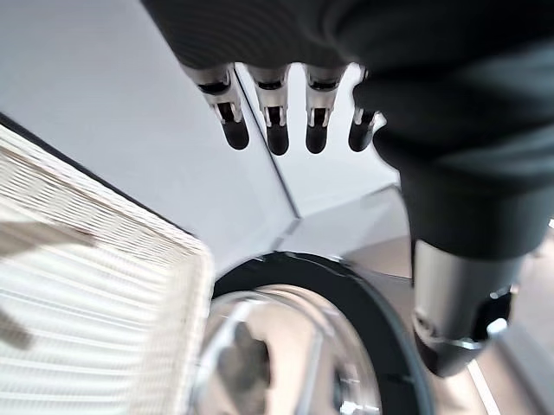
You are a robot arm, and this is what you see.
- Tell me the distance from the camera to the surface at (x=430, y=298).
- 0.086 meters
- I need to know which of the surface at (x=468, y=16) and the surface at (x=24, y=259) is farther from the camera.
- The surface at (x=24, y=259)
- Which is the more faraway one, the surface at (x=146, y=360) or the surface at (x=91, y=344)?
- The surface at (x=146, y=360)
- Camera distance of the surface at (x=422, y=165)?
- 0.061 meters
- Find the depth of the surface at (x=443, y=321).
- 0.088 meters
